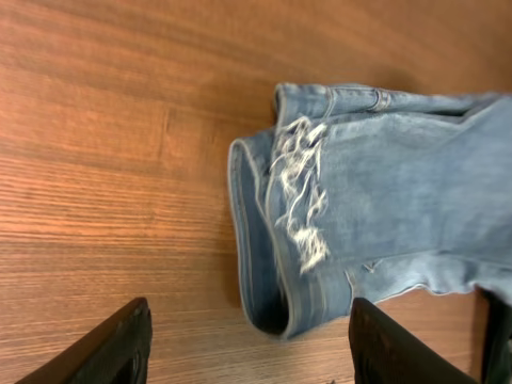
I need to line up with the denim. How far sideways? Give it in m. -> Right 0.144 m
Distance the end effector must still advance to draw level with the denim? Give it in m. -> 0.225 m
